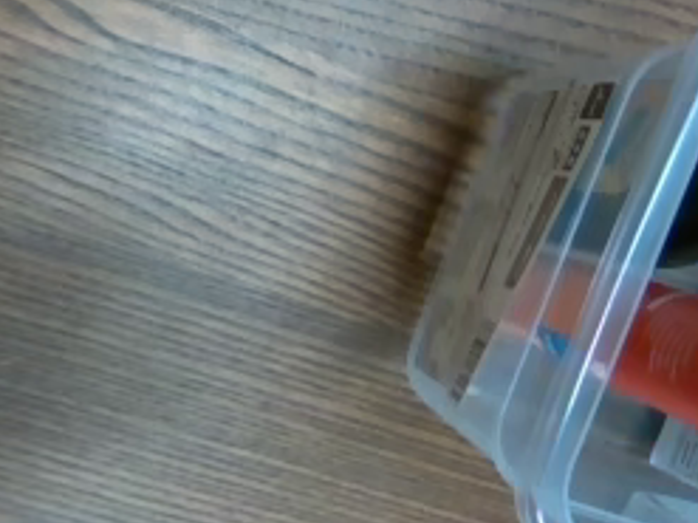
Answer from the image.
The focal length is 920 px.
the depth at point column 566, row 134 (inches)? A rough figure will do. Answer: 10 in.
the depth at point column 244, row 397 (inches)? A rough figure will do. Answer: 11 in.
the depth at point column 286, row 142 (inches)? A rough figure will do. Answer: 11 in.
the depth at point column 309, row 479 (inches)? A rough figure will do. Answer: 12 in.
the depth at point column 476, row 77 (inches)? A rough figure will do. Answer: 12 in.
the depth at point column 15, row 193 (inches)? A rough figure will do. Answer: 10 in.
